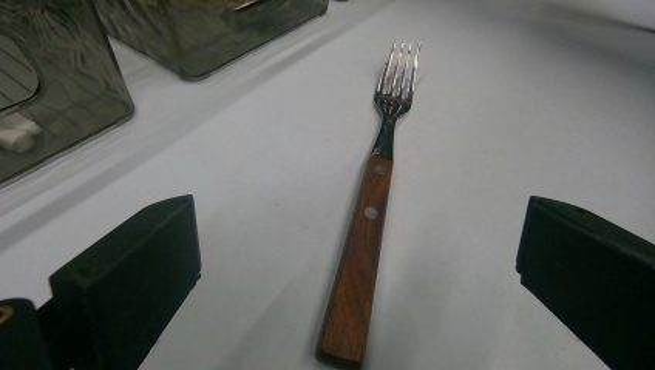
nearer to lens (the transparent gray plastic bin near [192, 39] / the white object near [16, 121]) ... the white object
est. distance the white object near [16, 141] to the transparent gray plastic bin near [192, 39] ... 97 mm
